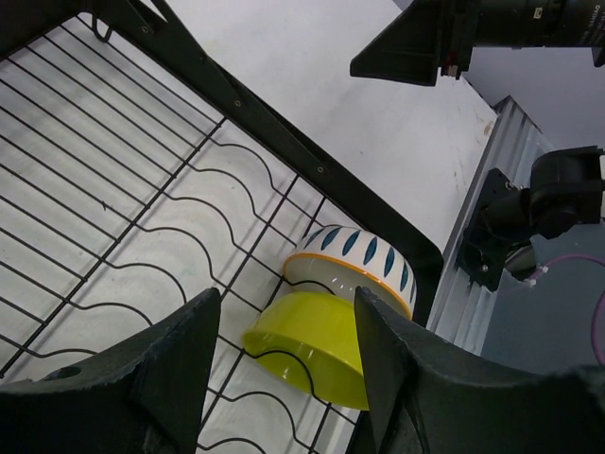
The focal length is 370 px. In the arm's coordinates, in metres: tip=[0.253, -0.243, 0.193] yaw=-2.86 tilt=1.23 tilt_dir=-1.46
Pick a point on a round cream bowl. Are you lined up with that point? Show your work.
Round cream bowl: at (345, 259)
Spot straight below the gripper: (198, 328)
Error right in the picture ≈ 0.079 m
Error up in the picture ≈ 0.043 m
Picture right, in the arm's axes = (cos(yaw), sin(yaw)) = (cos(-2.86), sin(-2.86)) = (-0.961, -0.278)
Picture up, in the arm's axes = (-sin(yaw), cos(yaw)) = (0.278, -0.961)
Move = error right × picture right + error up × picture up = 0.079 × (-0.961, -0.278) + 0.043 × (0.278, -0.961) = (-0.064, -0.063) m
Goal = tip + move = (0.253, -0.243) + (-0.064, -0.063) = (0.189, -0.306) m
Distance to move = √((-0.064)² + (-0.063)²) = 0.090 m
Lined up (within 0.02 m)? 0.090 ≥ 0.02, so no
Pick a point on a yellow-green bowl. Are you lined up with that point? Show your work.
Yellow-green bowl: at (307, 325)
Spot straight below the gripper: (198, 328)
Error right in the picture ≈ 0.051 m
Error up in the picture ≈ -0.004 m
Picture right, in the arm's axes = (cos(yaw), sin(yaw)) = (cos(-2.86), sin(-2.86)) = (-0.961, -0.278)
Picture up, in the arm's axes = (-sin(yaw), cos(yaw)) = (0.278, -0.961)
Move = error right × picture right + error up × picture up = 0.051 × (-0.961, -0.278) + (-0.004) × (0.278, -0.961) = (-0.050, -0.010) m
Goal = tip + move = (0.253, -0.243) + (-0.050, -0.010) = (0.203, -0.253) m
Distance to move = √((-0.050)² + (-0.010)²) = 0.051 m
Lined up (within 0.02 m)? 0.051 ≥ 0.02, so no
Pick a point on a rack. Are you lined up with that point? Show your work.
Rack: at (154, 186)
Spot straight below the gripper: (198, 328)
Error right in the picture ≈ -0.049 m
Error up in the picture ≈ 0.116 m
Picture right, in the arm's axes = (cos(yaw), sin(yaw)) = (cos(-2.86), sin(-2.86)) = (-0.961, -0.278)
Picture up, in the arm's axes = (-sin(yaw), cos(yaw)) = (0.278, -0.961)
Move = error right × picture right + error up × picture up = -0.049 × (-0.961, -0.278) + 0.116 × (0.278, -0.961) = (0.079, -0.098) m
Goal = tip + move = (0.253, -0.243) + (0.079, -0.098) = (0.332, -0.341) m
Distance to move = √(0.079² + (-0.098)²) = 0.126 m
Lined up (within 0.02 m)? 0.126 ≥ 0.02, so no
